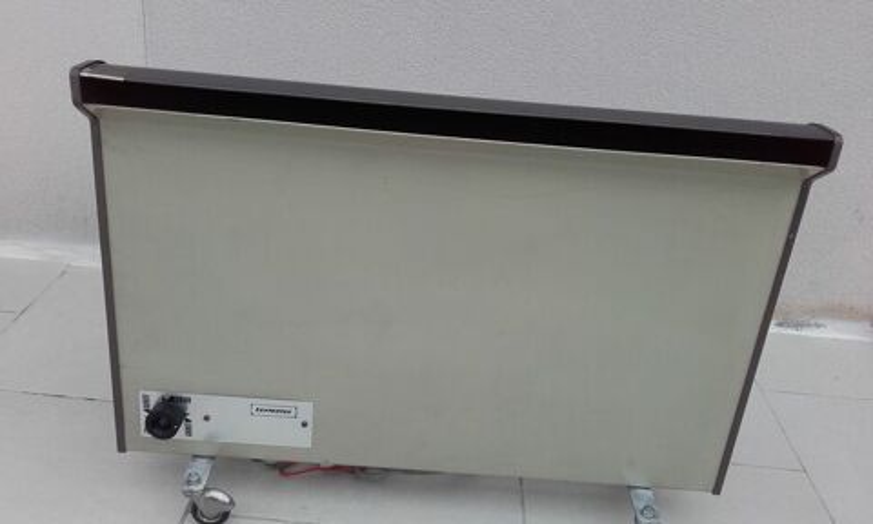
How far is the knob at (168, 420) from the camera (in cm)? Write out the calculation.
Edges: (166, 395), (166, 440)
Physical size ≈ 5.4 cm
Size in the image = 440 − 395 = 45 px
Focal length ≈ 730 px
Depth = focal length × physical size ÷ size in the image = 730 × 5.4 ÷ 45 = 87.6 cm
